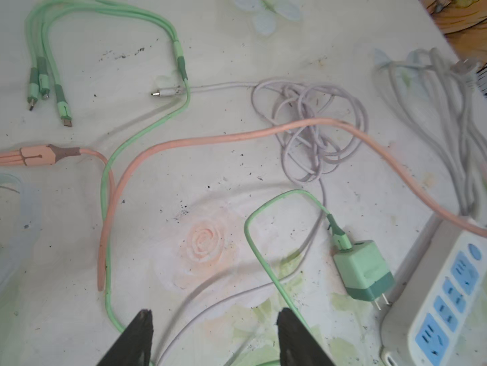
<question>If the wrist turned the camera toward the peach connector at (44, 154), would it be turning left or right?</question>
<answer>Left.</answer>
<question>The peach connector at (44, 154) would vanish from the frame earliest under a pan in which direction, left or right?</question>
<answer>Right.</answer>
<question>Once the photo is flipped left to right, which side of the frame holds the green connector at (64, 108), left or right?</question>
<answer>Right.</answer>
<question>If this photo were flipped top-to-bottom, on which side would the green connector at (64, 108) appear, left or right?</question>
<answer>Left.</answer>
